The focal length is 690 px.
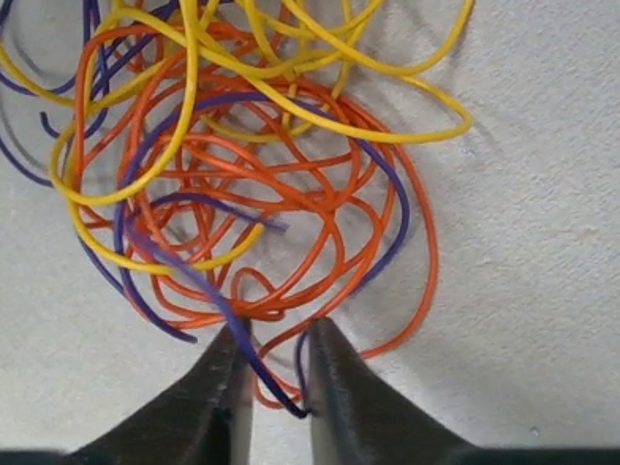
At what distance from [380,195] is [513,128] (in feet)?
0.116

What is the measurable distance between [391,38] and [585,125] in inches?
1.96

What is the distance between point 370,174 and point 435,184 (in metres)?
0.016

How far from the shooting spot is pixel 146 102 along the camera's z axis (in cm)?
17.6

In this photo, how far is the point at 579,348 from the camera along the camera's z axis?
165 millimetres

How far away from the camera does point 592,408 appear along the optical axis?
0.166m

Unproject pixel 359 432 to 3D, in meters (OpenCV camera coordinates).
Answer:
(0.006, 0.024, 0.083)

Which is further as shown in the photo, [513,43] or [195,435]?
[513,43]

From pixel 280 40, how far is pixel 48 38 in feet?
0.245

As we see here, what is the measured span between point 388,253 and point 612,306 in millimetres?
54

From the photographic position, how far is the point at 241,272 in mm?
189

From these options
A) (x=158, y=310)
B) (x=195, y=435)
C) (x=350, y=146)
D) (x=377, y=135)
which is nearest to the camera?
(x=195, y=435)

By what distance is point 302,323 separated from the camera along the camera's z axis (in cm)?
18.3

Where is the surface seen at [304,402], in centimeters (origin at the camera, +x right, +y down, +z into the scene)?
(-0.2, 4.6, 18.5)

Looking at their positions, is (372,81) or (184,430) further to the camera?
(372,81)

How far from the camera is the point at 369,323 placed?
18.1 cm

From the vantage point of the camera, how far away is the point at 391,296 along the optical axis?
178mm

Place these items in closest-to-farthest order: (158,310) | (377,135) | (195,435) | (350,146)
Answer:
(195,435)
(377,135)
(350,146)
(158,310)

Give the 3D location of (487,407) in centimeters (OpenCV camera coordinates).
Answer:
(4.5, 4.4, 17.4)

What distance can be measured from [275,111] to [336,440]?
11.2 centimetres

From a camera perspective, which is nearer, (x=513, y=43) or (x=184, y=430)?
(x=184, y=430)

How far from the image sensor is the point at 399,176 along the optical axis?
0.570 ft

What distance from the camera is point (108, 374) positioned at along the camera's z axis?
8.24 inches
